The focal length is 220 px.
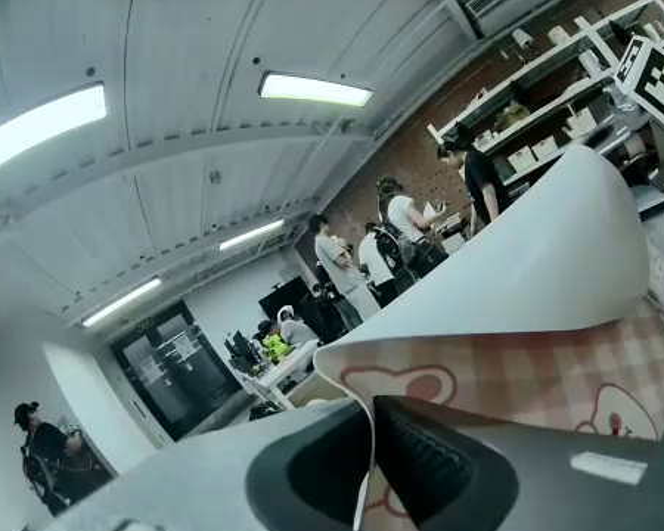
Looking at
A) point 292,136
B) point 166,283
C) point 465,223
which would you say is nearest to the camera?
point 292,136

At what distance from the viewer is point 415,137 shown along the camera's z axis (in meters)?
2.860

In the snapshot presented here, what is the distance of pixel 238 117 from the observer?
1.844m

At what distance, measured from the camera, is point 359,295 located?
7.393 feet

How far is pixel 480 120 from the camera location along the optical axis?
203.8cm

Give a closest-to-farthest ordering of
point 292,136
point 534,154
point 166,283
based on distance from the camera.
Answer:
point 534,154 → point 292,136 → point 166,283

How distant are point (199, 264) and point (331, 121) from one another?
3219 millimetres

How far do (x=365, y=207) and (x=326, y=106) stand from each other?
1898 millimetres

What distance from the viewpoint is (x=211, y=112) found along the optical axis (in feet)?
5.327

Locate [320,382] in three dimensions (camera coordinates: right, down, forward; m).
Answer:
(-0.122, 1.049, 1.846)

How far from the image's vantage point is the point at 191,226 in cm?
293.6

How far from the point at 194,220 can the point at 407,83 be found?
3411 mm

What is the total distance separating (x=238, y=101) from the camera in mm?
1671

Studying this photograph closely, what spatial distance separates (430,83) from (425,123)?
546 millimetres

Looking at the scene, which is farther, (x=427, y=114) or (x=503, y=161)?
(x=427, y=114)

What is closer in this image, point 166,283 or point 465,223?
point 465,223

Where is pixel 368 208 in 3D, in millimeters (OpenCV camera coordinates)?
(629, -1025, 3902)

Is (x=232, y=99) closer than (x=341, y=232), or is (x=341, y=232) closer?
(x=232, y=99)

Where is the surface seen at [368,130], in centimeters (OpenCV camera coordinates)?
(50.6, -211.9, 319.7)

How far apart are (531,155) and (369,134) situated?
7.530 ft

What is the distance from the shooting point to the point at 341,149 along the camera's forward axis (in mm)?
3513

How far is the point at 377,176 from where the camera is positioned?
3.549m

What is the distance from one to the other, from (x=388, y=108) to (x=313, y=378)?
360.2cm
